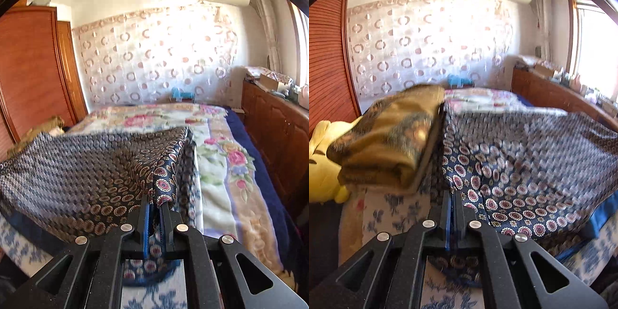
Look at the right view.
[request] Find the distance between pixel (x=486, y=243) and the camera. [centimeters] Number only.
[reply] 6.0
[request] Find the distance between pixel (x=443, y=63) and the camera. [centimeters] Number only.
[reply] 163.1
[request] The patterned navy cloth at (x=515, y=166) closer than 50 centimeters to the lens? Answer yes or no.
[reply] Yes
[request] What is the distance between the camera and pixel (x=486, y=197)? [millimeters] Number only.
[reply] 185
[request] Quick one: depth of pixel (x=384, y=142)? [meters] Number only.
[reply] 0.171
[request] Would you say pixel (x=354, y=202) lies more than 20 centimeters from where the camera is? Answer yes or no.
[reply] Yes
